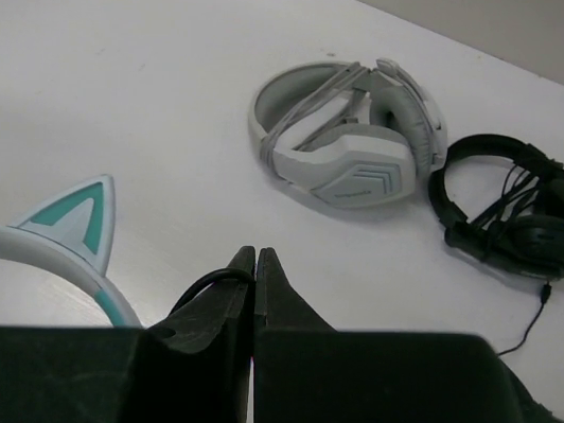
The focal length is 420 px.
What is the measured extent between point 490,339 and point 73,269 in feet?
1.295

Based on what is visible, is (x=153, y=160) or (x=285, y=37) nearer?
(x=153, y=160)

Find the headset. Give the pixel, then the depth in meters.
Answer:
(349, 133), 0.410 meters

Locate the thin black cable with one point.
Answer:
(196,289)

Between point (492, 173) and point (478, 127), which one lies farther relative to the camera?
point (478, 127)

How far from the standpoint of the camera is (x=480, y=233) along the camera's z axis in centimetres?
43.2

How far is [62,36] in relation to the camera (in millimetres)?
561

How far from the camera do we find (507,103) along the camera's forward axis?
588 millimetres

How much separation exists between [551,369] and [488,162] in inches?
9.67

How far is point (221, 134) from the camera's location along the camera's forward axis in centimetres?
50.8

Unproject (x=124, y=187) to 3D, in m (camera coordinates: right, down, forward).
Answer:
(-0.175, -0.027, 0.457)

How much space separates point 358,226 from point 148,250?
0.744 feet

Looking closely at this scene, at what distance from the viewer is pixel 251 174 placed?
484mm

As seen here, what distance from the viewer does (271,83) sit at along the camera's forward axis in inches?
19.77

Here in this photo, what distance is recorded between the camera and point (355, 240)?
45.7 centimetres

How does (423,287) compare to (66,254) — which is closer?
(66,254)

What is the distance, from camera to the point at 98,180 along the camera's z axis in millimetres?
203

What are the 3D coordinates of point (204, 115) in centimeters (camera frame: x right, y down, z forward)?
(-9.8, -12.1, 51.9)

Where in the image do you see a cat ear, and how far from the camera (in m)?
(78, 217), 0.195 m

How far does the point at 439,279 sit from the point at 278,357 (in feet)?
1.473
